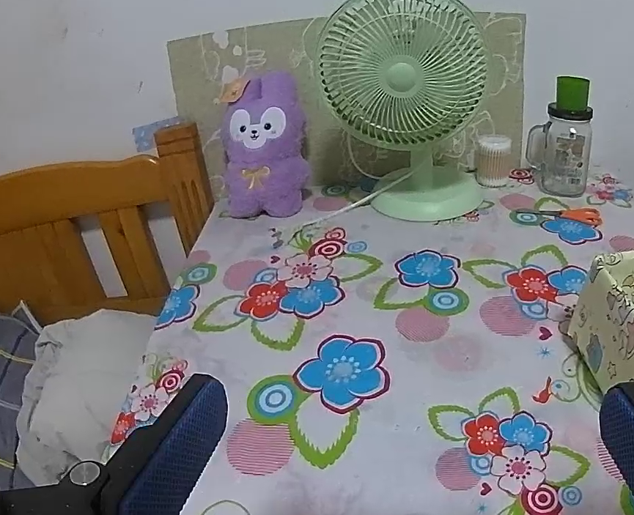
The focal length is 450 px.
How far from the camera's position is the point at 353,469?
0.306m

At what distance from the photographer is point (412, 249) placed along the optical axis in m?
0.556

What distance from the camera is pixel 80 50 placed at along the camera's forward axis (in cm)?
65.9

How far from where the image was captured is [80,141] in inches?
29.27

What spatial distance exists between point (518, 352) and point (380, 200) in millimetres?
349

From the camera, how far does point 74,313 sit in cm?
90.2

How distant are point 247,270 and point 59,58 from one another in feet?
1.788

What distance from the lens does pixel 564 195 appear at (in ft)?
2.041

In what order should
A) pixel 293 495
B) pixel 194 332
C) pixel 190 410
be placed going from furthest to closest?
pixel 194 332
pixel 293 495
pixel 190 410

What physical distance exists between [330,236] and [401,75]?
236mm

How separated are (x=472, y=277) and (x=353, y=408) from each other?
0.218 metres

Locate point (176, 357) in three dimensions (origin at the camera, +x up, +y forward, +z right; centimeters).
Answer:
(-10.1, 44.4, -14.8)

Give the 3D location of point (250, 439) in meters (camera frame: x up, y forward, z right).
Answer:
(-0.146, 0.345, -0.059)

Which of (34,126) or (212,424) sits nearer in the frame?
(212,424)

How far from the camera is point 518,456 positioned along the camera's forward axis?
28.4cm

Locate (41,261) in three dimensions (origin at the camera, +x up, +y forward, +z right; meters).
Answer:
(-0.012, 0.834, -0.596)

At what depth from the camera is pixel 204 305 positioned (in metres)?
0.517

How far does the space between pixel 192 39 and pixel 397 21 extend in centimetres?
37.1

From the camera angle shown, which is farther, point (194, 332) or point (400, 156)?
point (400, 156)

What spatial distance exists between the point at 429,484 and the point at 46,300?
92.0cm

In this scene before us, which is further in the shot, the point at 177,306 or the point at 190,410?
the point at 177,306

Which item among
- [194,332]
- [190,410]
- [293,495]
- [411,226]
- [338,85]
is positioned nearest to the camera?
[190,410]

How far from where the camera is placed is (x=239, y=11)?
63.5 cm
